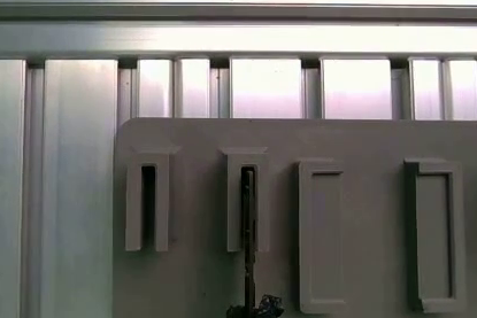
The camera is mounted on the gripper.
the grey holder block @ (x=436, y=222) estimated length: 6 cm.
